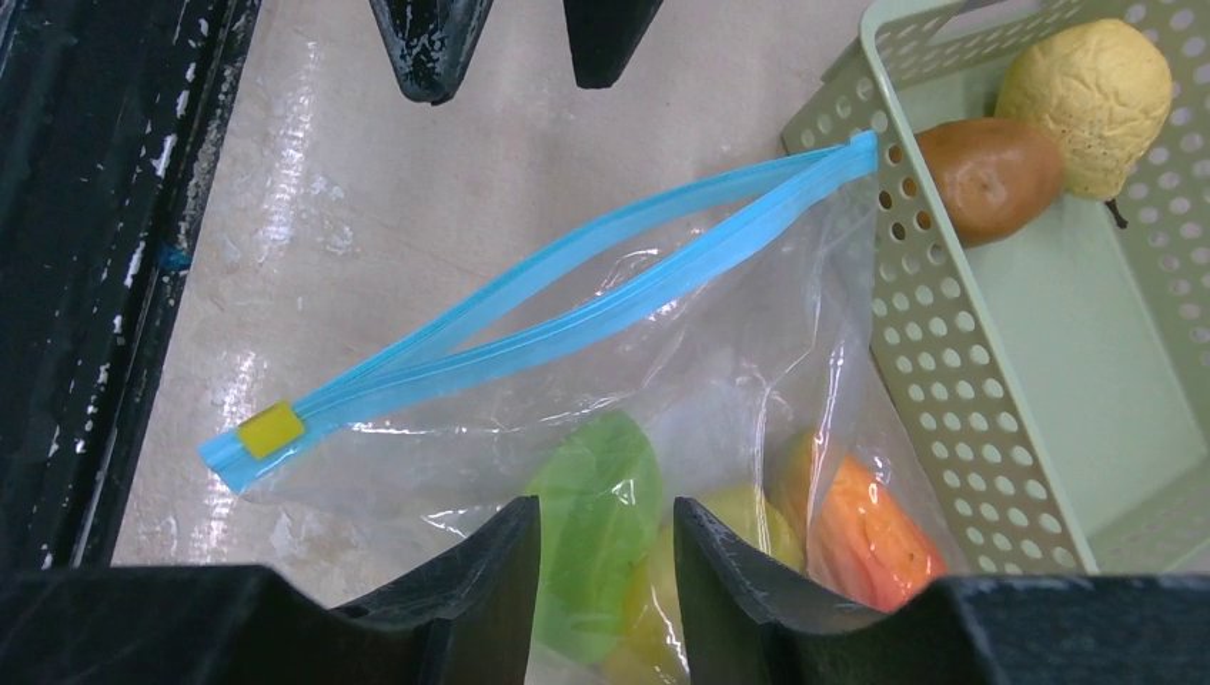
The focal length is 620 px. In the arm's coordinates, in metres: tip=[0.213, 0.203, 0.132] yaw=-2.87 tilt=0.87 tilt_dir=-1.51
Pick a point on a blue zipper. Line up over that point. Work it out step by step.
Blue zipper: at (380, 388)
Going straight down, the gripper lands at: (534, 466)
Gap right in the picture: about -0.056 m
Gap up in the picture: about 0.028 m
Picture right, in the arm's axes = (cos(yaw), sin(yaw)) = (cos(-2.87), sin(-2.87)) = (-0.963, -0.268)
Picture up, in the arm's axes = (-sin(yaw), cos(yaw)) = (0.268, -0.963)
Move = gap right * picture right + gap up * picture up = -0.056 * (-0.963, -0.268) + 0.028 * (0.268, -0.963) = (0.061, -0.012) m
Target = tip + move = (0.213, 0.203) + (0.061, -0.012) = (0.274, 0.191) m
Distance to move = sqrt(0.061^2 + (-0.012)^2) = 0.062 m
Lined up before the move (within 0.02 m)? 0.062 >= 0.02, so no
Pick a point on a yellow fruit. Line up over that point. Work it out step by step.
Yellow fruit: at (1086, 89)
Going straight down, the gripper lands at: (534, 466)
Gap right in the picture: about 0.255 m
Gap up in the picture: about 0.176 m
Picture right, in the arm's axes = (cos(yaw), sin(yaw)) = (cos(-2.87), sin(-2.87)) = (-0.963, -0.268)
Picture up, in the arm's axes = (-sin(yaw), cos(yaw)) = (0.268, -0.963)
Move = gap right * picture right + gap up * picture up = 0.255 * (-0.963, -0.268) + 0.176 * (0.268, -0.963) = (-0.198, -0.238) m
Target = tip + move = (0.213, 0.203) + (-0.198, -0.238) = (0.015, -0.035) m
Distance to move = sqrt((-0.198)^2 + (-0.238)^2) = 0.310 m
Lined up before the move (within 0.02 m)? 0.310 >= 0.02, so no
